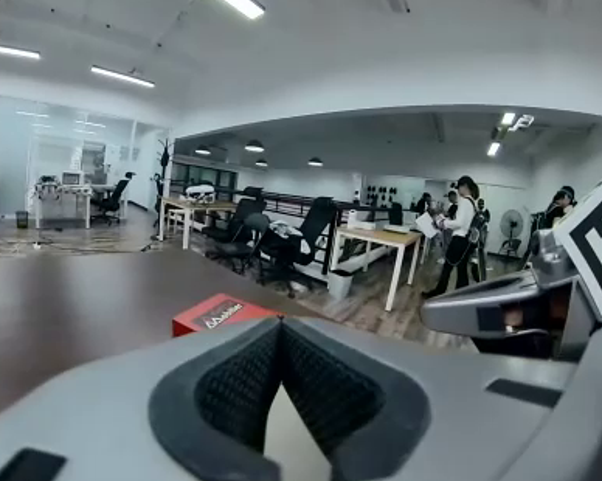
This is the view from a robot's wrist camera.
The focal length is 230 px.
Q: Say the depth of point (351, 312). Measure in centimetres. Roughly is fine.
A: 222
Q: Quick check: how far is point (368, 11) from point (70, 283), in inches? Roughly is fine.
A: 138
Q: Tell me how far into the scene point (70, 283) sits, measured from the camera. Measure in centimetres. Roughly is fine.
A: 47
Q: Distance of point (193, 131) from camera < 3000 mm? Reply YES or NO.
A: NO
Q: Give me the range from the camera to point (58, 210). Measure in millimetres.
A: 2958
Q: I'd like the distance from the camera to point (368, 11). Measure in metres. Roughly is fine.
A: 1.96
